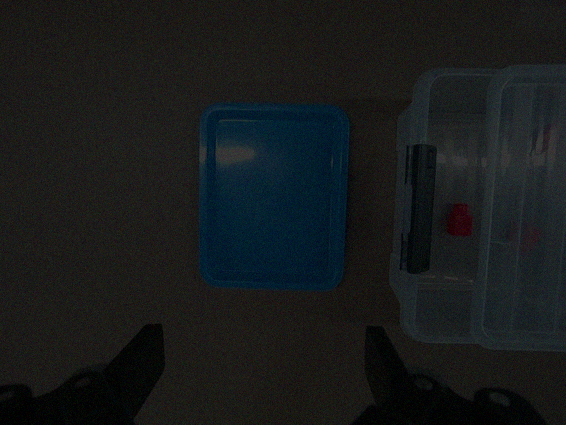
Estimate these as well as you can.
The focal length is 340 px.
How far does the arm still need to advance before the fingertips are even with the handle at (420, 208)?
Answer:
312 mm.
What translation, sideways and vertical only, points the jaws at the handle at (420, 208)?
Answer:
Right by 195 mm and up by 46 mm.
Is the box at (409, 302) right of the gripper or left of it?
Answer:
Right.
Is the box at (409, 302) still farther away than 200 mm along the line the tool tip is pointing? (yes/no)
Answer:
Yes.
